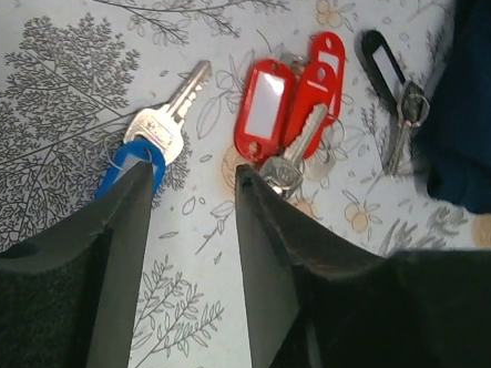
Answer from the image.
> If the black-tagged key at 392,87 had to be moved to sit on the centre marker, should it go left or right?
left
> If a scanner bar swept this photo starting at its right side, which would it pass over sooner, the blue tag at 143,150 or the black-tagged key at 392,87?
the black-tagged key
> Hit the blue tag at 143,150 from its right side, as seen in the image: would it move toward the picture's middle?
no
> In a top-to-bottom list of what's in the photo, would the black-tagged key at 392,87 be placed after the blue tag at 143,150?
no
